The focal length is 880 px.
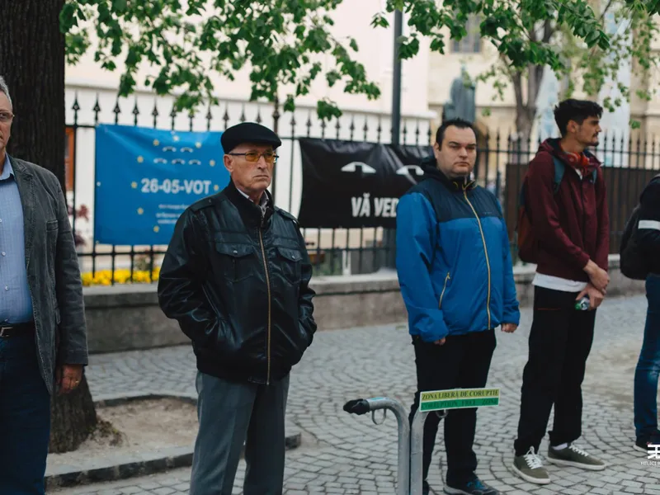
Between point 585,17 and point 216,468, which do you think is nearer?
point 216,468

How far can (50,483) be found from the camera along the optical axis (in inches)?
190

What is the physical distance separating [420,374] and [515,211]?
326 inches

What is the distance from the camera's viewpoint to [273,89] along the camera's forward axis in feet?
26.5

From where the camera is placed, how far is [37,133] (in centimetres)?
529

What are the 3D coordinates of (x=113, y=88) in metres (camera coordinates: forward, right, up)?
(19.67, -4.84, 3.55)

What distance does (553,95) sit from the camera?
21203 mm

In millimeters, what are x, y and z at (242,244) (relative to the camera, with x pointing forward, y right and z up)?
(3473, -344, 11)

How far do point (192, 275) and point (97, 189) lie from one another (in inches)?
202

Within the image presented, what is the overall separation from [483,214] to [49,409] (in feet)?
7.54

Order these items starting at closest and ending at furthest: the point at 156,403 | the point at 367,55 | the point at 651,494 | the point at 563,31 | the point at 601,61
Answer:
the point at 651,494 < the point at 156,403 < the point at 601,61 < the point at 563,31 < the point at 367,55

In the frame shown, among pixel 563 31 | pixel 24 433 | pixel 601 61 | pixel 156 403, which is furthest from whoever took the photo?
pixel 563 31

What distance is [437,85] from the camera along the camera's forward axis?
35.0m

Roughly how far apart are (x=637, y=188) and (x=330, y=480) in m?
9.65

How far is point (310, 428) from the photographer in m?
6.11

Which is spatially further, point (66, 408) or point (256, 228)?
point (66, 408)

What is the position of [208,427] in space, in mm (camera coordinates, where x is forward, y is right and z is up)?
(3518, -487, -721)

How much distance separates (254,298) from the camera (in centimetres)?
343

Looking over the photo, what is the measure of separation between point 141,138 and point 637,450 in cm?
529

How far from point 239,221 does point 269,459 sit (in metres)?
0.98

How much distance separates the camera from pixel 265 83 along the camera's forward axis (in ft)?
26.9

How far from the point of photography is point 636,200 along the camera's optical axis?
43.5ft
